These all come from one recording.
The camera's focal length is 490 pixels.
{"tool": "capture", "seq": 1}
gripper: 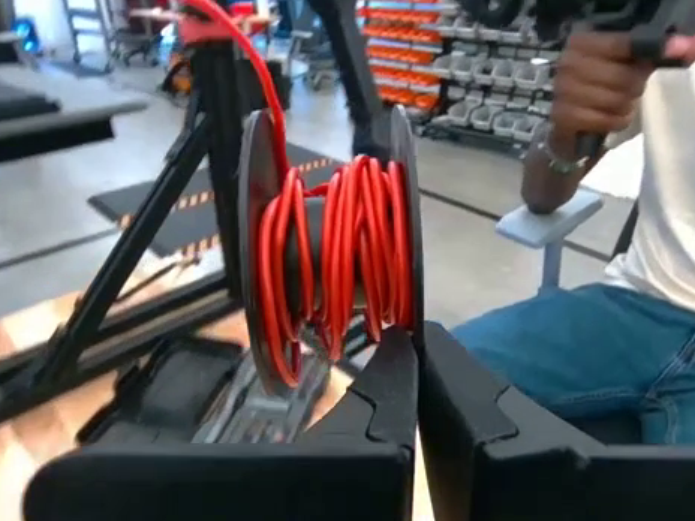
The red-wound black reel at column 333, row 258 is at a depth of 109 mm.
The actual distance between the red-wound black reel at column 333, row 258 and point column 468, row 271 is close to 2130 mm.
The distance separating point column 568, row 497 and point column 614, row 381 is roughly 721 mm.
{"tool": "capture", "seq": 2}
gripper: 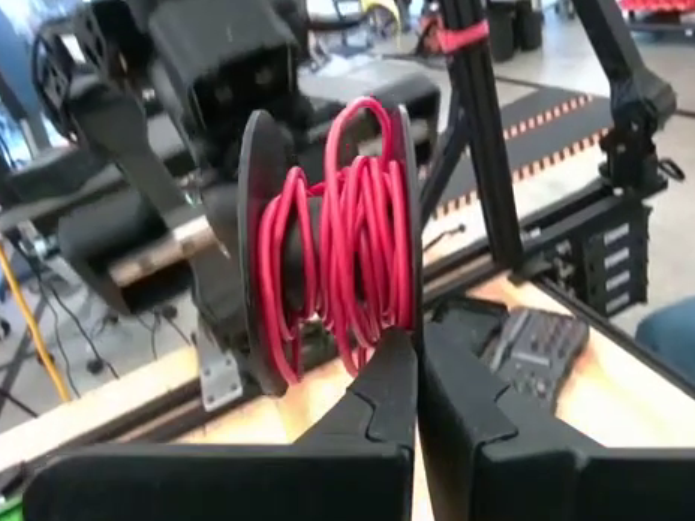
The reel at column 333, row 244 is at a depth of 114 mm.
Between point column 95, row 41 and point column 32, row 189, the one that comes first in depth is point column 95, row 41.
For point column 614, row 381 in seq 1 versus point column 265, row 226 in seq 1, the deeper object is point column 614, row 381 in seq 1.
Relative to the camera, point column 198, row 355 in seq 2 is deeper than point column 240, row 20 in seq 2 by 516 mm.
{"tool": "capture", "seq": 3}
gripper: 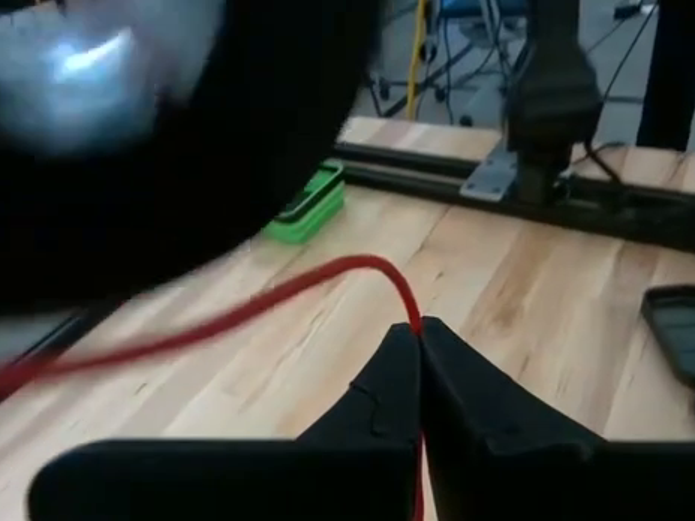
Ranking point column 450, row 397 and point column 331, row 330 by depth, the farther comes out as point column 331, row 330.
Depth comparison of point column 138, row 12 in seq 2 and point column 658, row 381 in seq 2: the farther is point column 658, row 381 in seq 2.
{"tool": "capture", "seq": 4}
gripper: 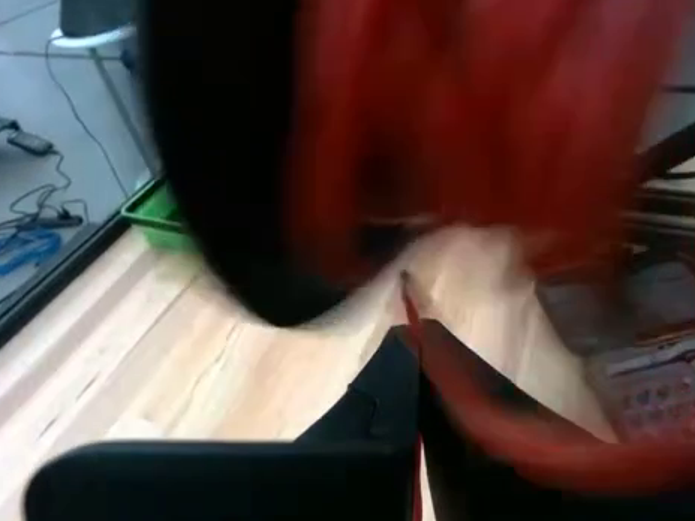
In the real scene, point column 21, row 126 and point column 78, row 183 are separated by 880 mm, point to point.
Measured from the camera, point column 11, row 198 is 2280 mm away.
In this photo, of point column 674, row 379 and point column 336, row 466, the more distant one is point column 674, row 379.
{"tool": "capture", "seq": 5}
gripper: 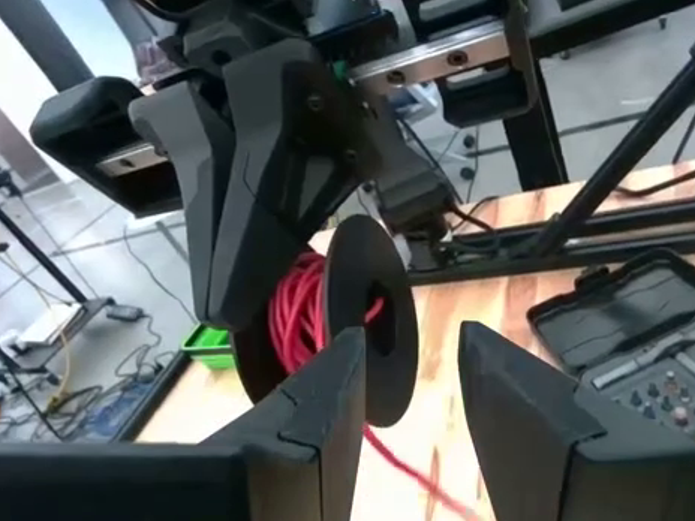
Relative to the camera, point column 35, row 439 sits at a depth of 2279 mm.
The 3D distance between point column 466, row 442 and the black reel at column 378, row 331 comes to 324 mm.
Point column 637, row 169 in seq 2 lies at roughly 689 mm from the camera.
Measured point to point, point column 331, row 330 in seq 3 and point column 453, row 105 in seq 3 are 2300 mm apart.
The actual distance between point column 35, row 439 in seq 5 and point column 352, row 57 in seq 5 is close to 2708 mm.
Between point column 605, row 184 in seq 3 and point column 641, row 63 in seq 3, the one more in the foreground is point column 605, row 184 in seq 3.
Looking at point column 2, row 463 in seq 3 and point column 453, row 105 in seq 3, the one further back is point column 453, row 105 in seq 3.
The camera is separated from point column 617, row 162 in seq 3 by 579 mm.
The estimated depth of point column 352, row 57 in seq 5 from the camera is 156 mm.
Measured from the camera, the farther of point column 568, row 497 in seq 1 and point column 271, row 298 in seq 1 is point column 271, row 298 in seq 1.
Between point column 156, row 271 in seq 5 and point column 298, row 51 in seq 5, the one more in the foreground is point column 298, row 51 in seq 5.
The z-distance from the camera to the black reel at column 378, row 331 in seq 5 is 160 mm.
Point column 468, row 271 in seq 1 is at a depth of 2167 mm.
